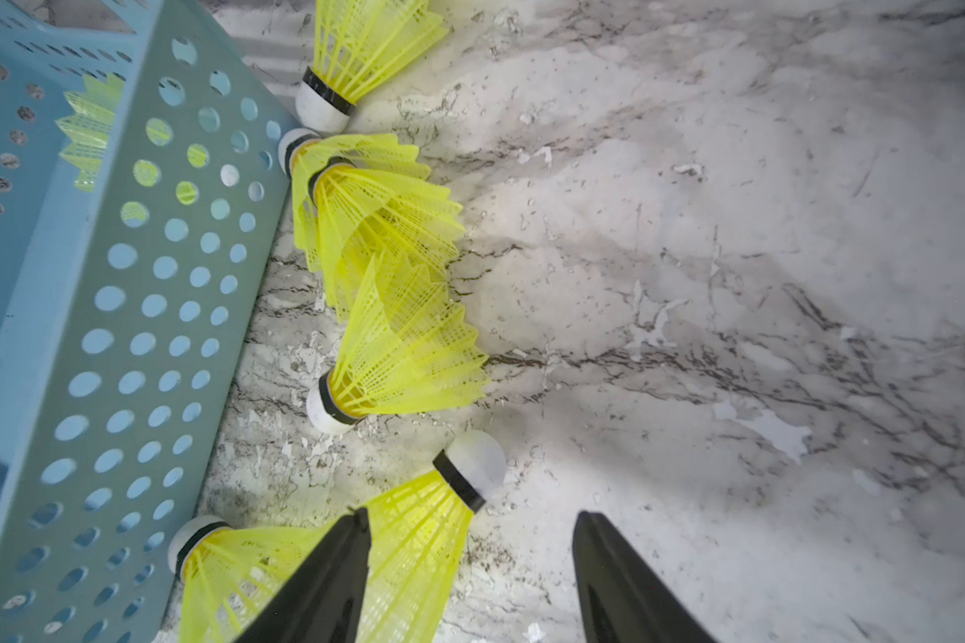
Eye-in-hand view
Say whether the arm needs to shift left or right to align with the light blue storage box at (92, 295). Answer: left
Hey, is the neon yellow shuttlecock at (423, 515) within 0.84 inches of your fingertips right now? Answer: No
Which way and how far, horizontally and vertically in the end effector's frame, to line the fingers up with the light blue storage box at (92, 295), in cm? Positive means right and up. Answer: (-12.9, 4.0)
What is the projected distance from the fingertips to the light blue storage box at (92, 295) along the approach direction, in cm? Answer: 5.6
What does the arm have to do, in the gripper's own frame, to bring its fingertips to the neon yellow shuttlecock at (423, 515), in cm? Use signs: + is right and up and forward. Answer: (-1.5, -3.2, 3.2)
